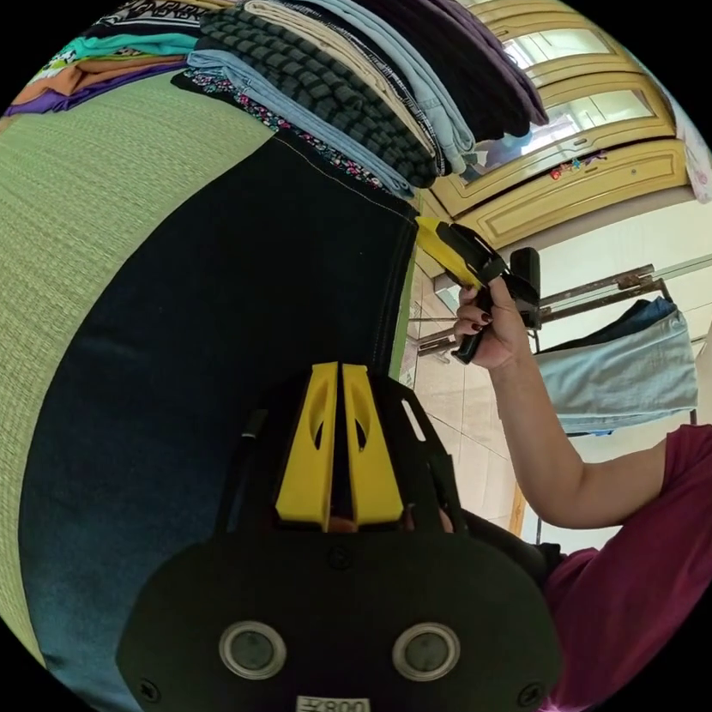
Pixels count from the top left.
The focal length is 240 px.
Please determine whether point (201, 232) is closer to the camera than point (481, 208). (yes/no) Answer: Yes
What's the camera's distance to point (192, 274)? Answer: 188 mm
Quick sanity check: point (455, 377) more than 3300 mm out from the camera? (yes/no) Answer: No
Figure out the depth difference between point (316, 224) and the closer point (294, 321) Answer: 55 mm
Checking: how far is point (201, 232) from point (316, 224)? Answer: 154 mm
Please give distance of point (455, 377) from point (160, 546). Answer: 2199 mm
Let me know whether point (160, 546) is farther from the camera than 50 mm. (yes/no) Answer: Yes
